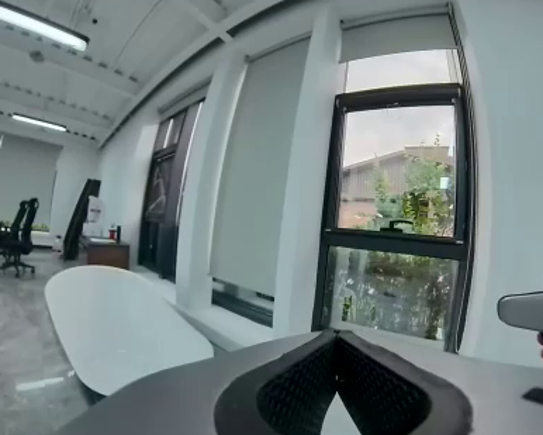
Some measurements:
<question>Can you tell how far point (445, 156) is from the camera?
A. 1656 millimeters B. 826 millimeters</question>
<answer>B</answer>
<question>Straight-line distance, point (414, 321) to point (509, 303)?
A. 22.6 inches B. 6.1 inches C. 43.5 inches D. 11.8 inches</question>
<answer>C</answer>
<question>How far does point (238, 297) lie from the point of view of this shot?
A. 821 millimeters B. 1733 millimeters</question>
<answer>B</answer>
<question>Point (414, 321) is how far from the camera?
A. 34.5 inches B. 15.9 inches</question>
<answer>A</answer>
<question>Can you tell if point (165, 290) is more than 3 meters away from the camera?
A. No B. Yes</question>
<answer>A</answer>
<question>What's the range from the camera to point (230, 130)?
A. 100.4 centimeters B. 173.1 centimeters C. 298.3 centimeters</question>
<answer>B</answer>
